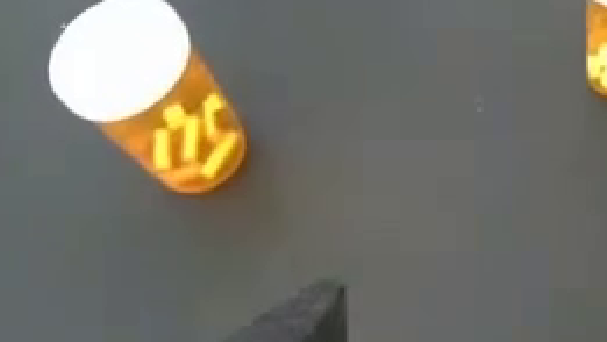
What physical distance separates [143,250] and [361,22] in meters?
0.127

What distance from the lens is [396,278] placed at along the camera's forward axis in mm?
262

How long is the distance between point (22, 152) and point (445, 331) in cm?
19.7

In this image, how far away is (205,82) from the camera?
0.273 metres

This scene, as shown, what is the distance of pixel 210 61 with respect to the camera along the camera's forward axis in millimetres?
335

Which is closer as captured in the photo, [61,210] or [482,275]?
[482,275]

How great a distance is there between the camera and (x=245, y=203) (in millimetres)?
295

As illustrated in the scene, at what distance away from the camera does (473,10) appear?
1.002 feet

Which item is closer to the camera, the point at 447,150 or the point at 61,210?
the point at 447,150

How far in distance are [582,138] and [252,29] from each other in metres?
0.150

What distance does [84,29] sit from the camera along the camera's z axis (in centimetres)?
26.7

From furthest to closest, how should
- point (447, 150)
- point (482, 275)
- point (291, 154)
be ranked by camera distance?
1. point (291, 154)
2. point (447, 150)
3. point (482, 275)

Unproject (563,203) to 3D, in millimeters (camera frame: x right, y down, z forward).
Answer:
(92, 11, 254)

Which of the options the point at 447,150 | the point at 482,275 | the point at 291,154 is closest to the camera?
the point at 482,275

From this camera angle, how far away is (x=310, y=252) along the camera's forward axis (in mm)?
277

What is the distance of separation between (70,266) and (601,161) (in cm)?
20.3

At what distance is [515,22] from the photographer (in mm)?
296

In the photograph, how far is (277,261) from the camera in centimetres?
27.9

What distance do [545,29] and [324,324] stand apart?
0.233 metres

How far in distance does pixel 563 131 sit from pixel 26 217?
8.42 inches

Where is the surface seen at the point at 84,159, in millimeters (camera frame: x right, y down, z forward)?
(-87, -4, 329)

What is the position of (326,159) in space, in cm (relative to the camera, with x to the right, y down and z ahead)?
(1.0, -0.4, 29.3)
